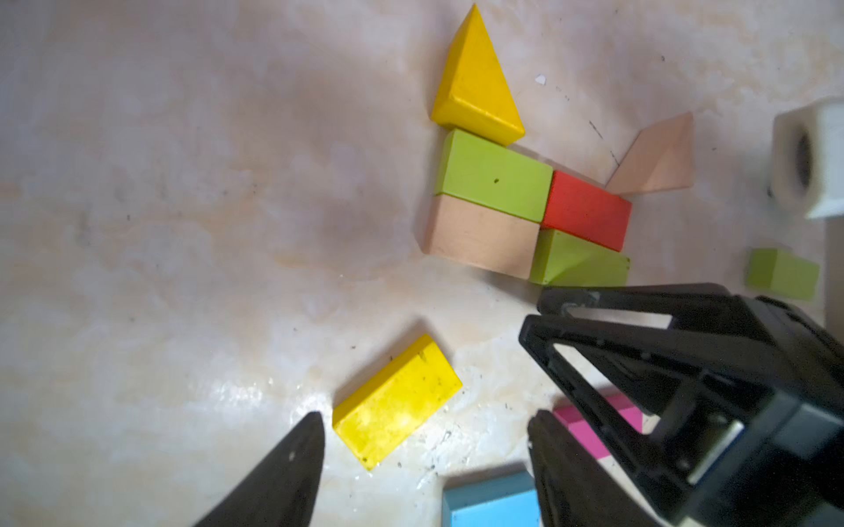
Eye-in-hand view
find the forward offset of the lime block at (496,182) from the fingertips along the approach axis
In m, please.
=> 0.091 m
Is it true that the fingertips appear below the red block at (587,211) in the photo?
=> yes
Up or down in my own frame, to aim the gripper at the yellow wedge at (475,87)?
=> up
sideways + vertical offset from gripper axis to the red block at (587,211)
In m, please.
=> 0.092 m to the right, then 0.034 m up
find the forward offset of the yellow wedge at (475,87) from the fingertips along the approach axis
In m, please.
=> 0.087 m
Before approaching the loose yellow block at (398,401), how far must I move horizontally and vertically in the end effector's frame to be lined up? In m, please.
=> 0.014 m to the left, then 0.036 m down
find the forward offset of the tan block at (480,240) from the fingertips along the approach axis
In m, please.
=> 0.078 m
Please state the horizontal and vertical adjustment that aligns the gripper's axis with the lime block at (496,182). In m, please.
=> 0.036 m to the right, then 0.052 m up
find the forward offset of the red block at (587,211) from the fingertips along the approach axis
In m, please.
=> 0.102 m
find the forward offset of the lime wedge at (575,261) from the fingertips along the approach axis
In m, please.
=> 0.089 m
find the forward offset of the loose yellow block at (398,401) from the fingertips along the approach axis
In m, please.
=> 0.038 m
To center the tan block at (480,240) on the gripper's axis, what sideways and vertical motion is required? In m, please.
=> 0.027 m to the right, then 0.028 m up
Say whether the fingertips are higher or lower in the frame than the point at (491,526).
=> higher
